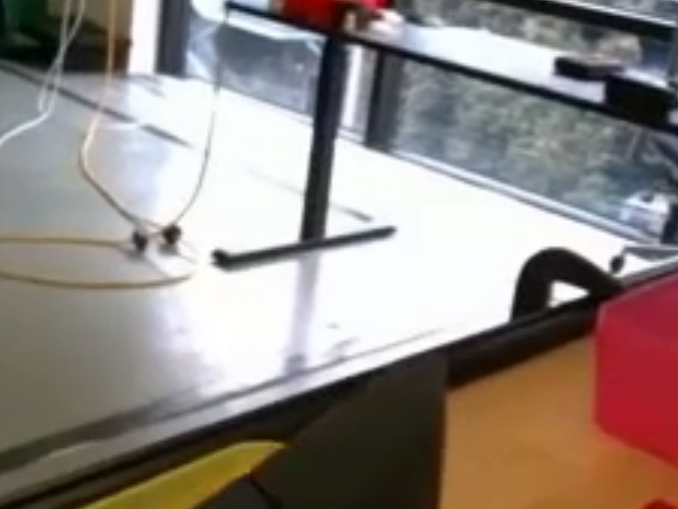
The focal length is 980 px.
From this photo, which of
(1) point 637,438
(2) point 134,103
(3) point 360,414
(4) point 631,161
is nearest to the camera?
(3) point 360,414

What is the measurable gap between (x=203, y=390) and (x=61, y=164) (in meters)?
1.688

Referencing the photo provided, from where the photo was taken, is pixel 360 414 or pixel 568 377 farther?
pixel 568 377

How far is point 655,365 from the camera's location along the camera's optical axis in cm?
49.7

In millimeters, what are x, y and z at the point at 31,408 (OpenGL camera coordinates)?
(-621, -316, -2152)

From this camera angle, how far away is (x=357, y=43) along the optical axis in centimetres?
256.2

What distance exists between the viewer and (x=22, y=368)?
2.316 meters

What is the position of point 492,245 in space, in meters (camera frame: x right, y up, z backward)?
(0.556, 0.033, -3.456)

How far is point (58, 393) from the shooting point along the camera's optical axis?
2.230 m

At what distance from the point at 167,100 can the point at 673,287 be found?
4.217 metres

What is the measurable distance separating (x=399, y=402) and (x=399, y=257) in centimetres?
317.7

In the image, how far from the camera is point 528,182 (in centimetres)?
379.1

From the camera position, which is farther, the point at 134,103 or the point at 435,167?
the point at 134,103

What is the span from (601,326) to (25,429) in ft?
5.761

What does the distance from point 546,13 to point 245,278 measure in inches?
65.66

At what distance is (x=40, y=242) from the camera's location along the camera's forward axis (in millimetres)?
3031

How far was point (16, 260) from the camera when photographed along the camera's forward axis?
288.5cm

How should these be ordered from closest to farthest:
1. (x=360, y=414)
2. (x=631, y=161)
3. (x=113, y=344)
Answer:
(x=360, y=414) → (x=113, y=344) → (x=631, y=161)

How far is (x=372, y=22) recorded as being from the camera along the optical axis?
2.675 m

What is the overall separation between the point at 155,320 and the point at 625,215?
1.823 metres

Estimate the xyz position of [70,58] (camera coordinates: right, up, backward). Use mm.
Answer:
(-1281, 962, -5013)

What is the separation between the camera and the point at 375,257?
3237mm

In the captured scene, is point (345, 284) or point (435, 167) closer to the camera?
point (345, 284)
